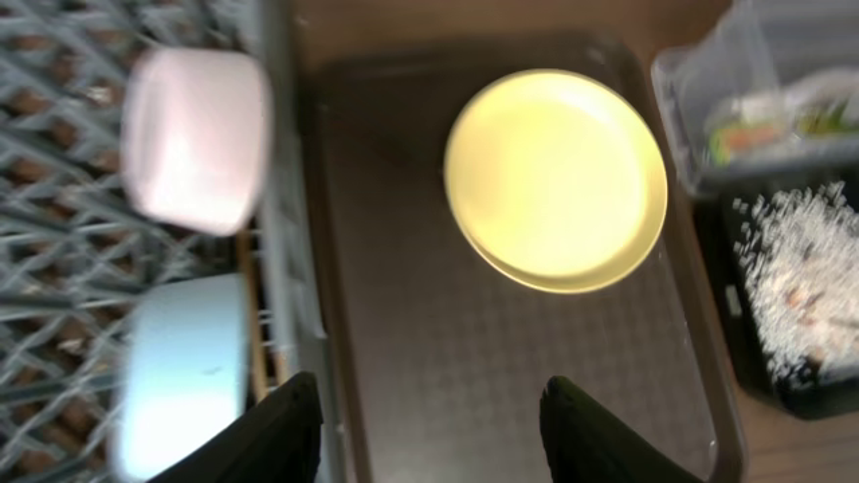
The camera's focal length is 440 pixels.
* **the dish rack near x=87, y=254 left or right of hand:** Left.
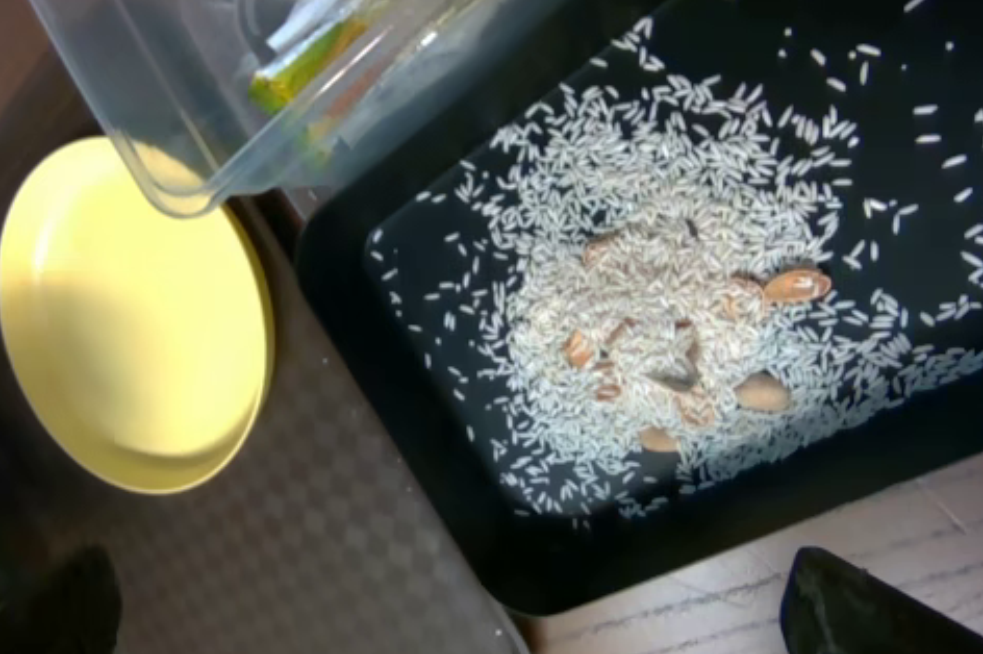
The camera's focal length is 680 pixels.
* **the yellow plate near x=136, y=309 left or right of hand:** Left.
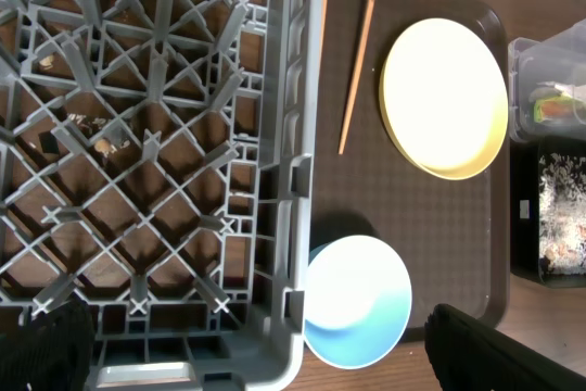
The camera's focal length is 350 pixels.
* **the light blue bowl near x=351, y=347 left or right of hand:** Right.
